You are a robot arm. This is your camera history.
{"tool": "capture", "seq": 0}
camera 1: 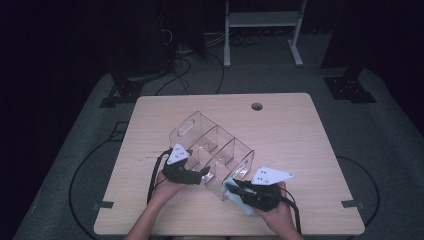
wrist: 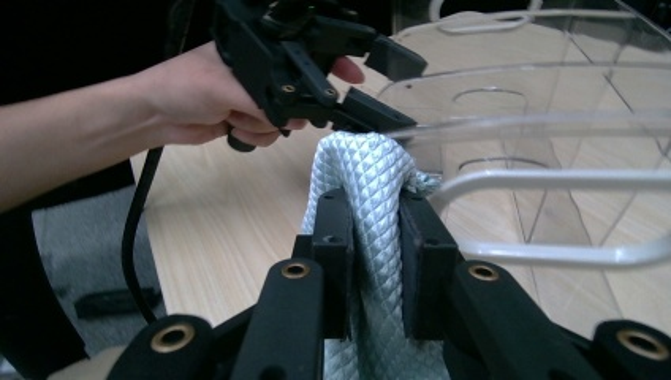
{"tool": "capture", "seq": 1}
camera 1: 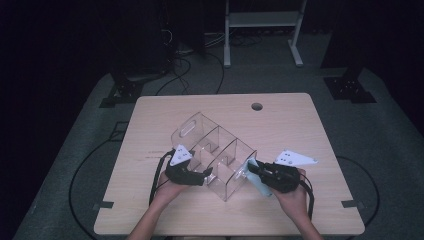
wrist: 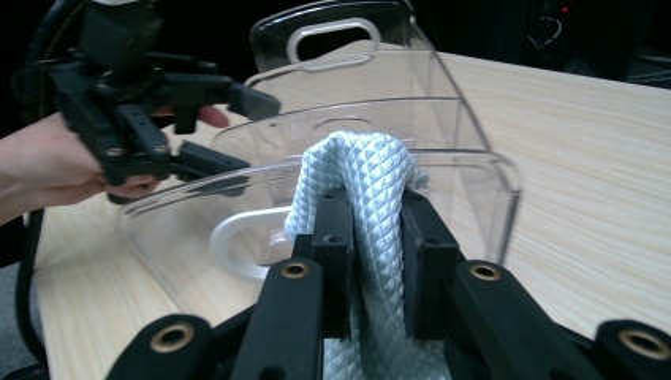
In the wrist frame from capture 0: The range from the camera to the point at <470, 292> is 6.1 cm.
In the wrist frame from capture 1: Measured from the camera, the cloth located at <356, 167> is 9.3 cm away.
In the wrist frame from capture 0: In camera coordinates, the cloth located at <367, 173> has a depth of 9.1 cm.
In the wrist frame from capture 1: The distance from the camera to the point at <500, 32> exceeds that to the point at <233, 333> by 142.5 cm.
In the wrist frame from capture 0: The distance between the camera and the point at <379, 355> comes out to 8.2 cm.
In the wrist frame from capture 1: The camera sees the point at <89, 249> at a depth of 32.6 cm.
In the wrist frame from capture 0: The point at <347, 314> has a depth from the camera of 7.7 cm.
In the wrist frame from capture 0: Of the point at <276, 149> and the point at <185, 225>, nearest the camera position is the point at <185, 225>.
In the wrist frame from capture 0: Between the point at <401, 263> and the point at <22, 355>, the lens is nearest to the point at <401, 263>.
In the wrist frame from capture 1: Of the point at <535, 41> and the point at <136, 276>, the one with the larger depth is the point at <535, 41>.
